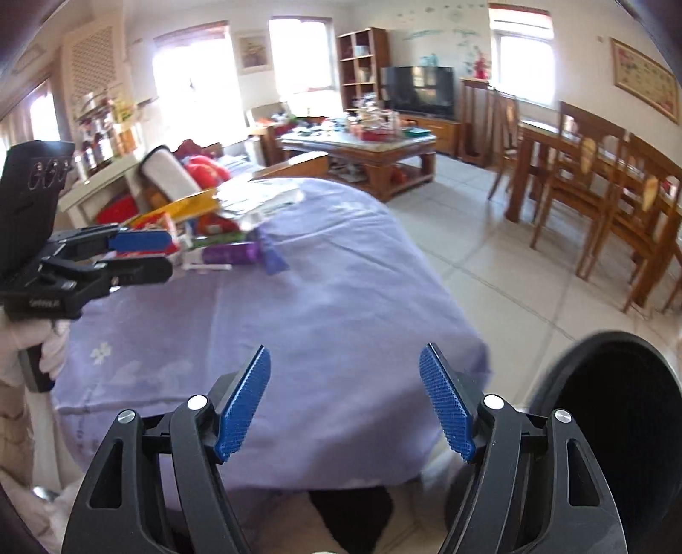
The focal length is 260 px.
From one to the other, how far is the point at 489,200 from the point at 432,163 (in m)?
0.63

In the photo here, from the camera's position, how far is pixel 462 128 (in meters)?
2.60

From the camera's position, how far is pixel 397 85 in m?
3.02

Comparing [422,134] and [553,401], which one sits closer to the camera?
[553,401]

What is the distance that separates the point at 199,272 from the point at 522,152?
2.05 m

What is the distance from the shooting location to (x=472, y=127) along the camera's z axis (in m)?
2.62

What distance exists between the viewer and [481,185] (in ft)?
7.31

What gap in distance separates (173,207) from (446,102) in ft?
12.06

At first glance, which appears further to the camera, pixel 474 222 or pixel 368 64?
pixel 368 64

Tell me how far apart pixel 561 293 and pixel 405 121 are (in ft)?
6.20

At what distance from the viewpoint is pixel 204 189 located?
3.653 ft

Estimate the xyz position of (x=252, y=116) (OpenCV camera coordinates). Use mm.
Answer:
(-1248, -2377, 3004)

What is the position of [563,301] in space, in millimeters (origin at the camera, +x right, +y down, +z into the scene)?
(1263, 88, 1107)

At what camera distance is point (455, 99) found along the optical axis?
2.53 m

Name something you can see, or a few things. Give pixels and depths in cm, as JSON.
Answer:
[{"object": "bin", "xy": [550, 384], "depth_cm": 16.1}, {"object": "tiled floor", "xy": [490, 264], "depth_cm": 138.5}, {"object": "TV", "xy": [420, 92], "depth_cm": 283.6}, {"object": "cluttered wooden coffee table", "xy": [362, 149], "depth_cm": 175.9}]

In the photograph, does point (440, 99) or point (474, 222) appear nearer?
point (474, 222)

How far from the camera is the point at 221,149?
2.57 meters

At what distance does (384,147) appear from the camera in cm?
174.5
